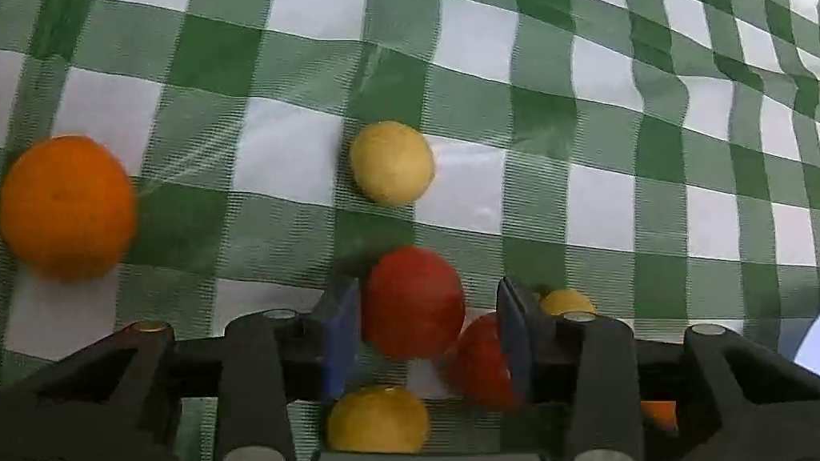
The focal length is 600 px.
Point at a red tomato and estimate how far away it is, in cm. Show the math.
Location: (415, 306)
Endpoints: (413, 246), (413, 358)
Size in the image = 358 - 246 = 112 px
True size: about 3.0 cm
Distance = focal length * true size / size in the image = 600 * 3.0 / 112 = 16.1 cm
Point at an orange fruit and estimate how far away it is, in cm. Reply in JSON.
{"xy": [69, 209], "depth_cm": 12.4}
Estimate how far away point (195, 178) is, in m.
0.166
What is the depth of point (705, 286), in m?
0.230
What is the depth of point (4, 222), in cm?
12.1
